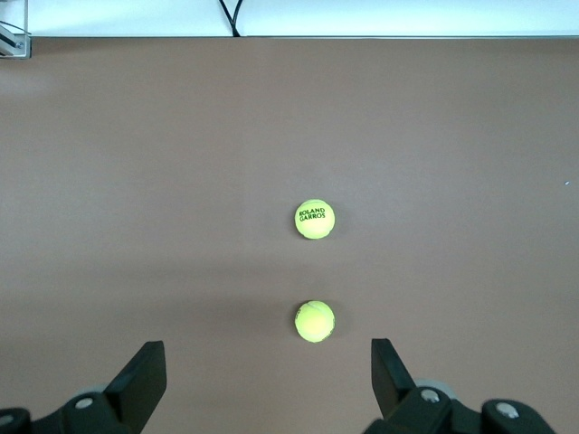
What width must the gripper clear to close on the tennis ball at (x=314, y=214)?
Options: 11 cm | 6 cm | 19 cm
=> 6 cm
